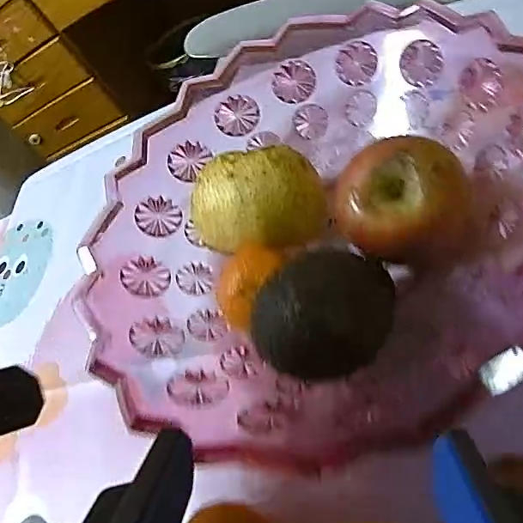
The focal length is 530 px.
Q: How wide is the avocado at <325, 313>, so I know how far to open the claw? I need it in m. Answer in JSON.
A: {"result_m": 0.055}
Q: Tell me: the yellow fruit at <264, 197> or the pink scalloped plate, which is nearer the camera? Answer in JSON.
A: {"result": "yellow fruit"}
